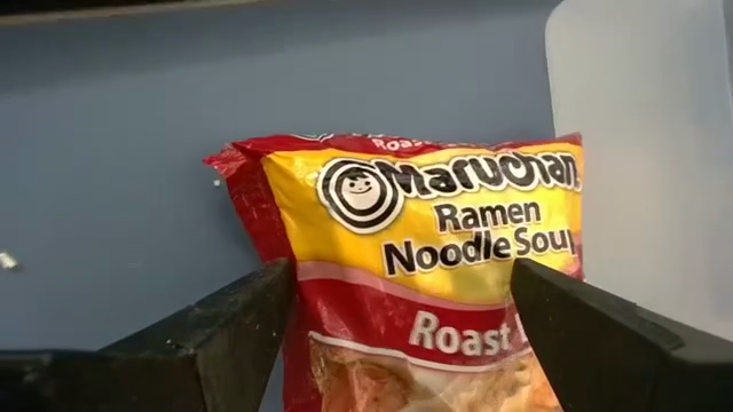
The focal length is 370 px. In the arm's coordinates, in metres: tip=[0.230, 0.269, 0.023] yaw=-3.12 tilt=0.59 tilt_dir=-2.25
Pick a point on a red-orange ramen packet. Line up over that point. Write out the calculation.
Red-orange ramen packet: pixel (403, 218)
Going straight down, the gripper lands at: (403, 273)
Gap right in the picture ≈ -0.008 m
Gap up in the picture ≈ 0.016 m
Picture right, in the arm's axes = (cos(yaw), sin(yaw)) = (cos(-3.12), sin(-3.12)) = (-1.000, -0.022)
Picture up, in the arm's axes = (-sin(yaw), cos(yaw)) = (0.022, -1.000)
Move = gap right × picture right + gap up × picture up = -0.008 × (-1.000, -0.022) + 0.016 × (0.022, -1.000) = (0.008, -0.016) m
New position = tip + move = (0.230, 0.269) + (0.008, -0.016) = (0.238, 0.253) m
Length of the move = √(0.008² + (-0.016)²) = 0.018 m
Lined up before moving (within 0.02 m)? 0.018 < 0.02, so yes
